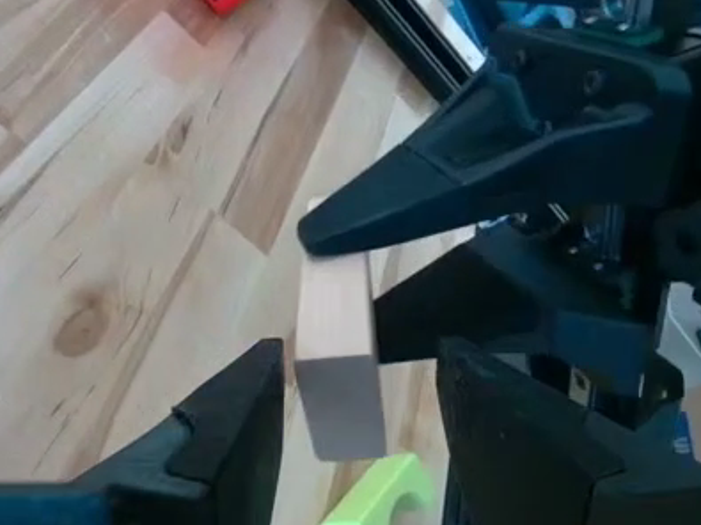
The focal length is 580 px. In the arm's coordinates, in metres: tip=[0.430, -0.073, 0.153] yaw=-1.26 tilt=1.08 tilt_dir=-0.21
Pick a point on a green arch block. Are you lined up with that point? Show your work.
Green arch block: pixel (377, 511)
Spot straight below the gripper: (369, 367)
Gap right in the image ≈ 0.154 m
Gap up in the image ≈ 0.000 m
Image right, in the arm's axes = (cos(yaw), sin(yaw)) = (cos(-1.26), sin(-1.26)) = (0.306, -0.952)
Image up, in the arm's axes = (-sin(yaw), cos(yaw)) = (0.952, 0.306)
Move = gap right × image right + gap up × image up = 0.154 × (0.306, -0.952) + 0.000 × (0.952, 0.306) = (0.047, -0.147) m
Target = tip + move = (0.430, -0.073) + (0.047, -0.147) = (0.477, -0.220) m
Distance to move = √(0.047² + (-0.147)²) = 0.154 m
Lined up (within 0.02 m)? 0.154 ≥ 0.02, so no
